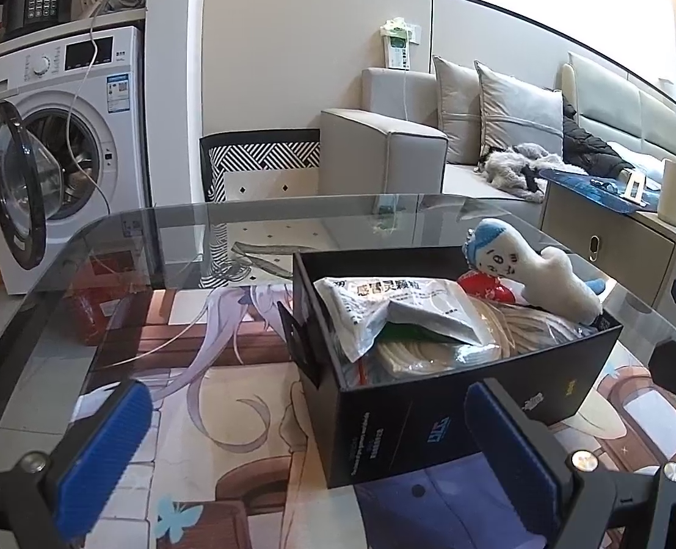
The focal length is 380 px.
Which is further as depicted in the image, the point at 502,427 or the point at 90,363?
the point at 90,363

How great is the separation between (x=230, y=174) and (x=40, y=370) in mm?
1470

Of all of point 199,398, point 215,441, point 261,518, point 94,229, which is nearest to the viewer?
point 261,518

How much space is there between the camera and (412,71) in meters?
1.466

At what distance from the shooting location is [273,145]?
1558 mm

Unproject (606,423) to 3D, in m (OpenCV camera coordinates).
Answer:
(0.191, 0.104, 0.198)

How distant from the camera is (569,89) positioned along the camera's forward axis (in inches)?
65.52

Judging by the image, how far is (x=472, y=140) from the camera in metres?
1.431

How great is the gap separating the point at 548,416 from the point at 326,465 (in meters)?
0.138

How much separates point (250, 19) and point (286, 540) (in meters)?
1.693

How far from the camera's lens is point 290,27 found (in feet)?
4.405

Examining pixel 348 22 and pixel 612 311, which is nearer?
pixel 612 311

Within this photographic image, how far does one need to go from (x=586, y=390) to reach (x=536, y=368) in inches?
3.15

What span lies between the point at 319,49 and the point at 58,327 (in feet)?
5.125

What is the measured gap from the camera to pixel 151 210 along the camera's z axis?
527 millimetres

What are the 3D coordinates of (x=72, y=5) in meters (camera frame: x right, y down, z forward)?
(-0.914, -0.962, 0.808)

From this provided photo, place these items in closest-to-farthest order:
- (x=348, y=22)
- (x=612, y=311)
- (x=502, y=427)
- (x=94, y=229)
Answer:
(x=502, y=427) < (x=612, y=311) < (x=94, y=229) < (x=348, y=22)

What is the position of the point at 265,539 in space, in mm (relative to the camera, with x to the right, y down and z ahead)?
(-30, 121, 138)

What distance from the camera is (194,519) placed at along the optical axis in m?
0.141

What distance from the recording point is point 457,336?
0.555 feet

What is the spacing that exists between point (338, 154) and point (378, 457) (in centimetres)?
129.5

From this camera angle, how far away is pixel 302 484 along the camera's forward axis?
0.551 ft

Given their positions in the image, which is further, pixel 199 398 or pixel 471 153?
pixel 471 153
